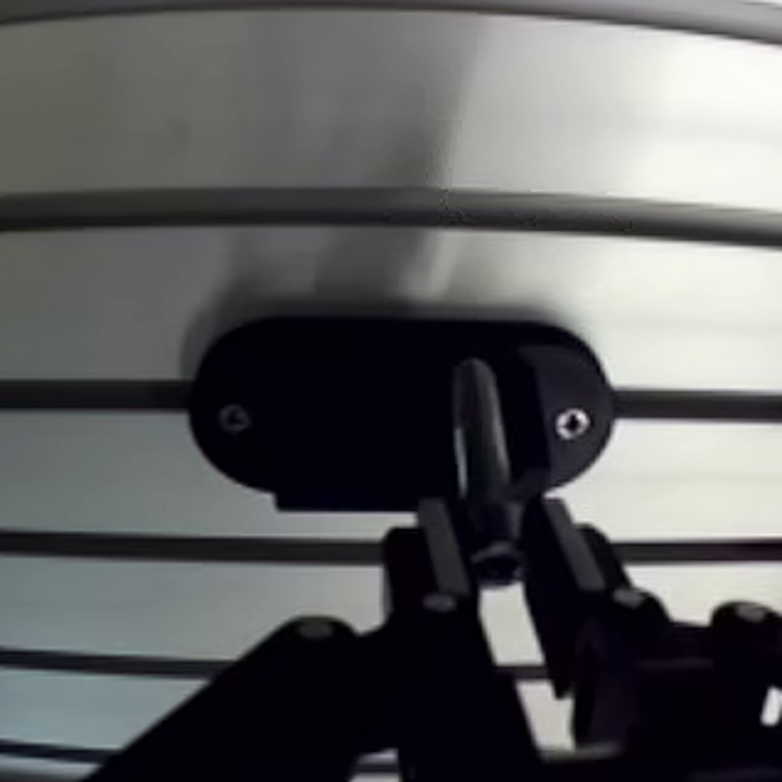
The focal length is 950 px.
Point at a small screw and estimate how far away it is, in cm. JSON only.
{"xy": [574, 421], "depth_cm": 22.7}
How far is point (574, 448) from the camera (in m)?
0.227
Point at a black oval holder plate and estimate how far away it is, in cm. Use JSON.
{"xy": [320, 389], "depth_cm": 21.6}
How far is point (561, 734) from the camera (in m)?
0.305
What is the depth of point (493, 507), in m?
0.173
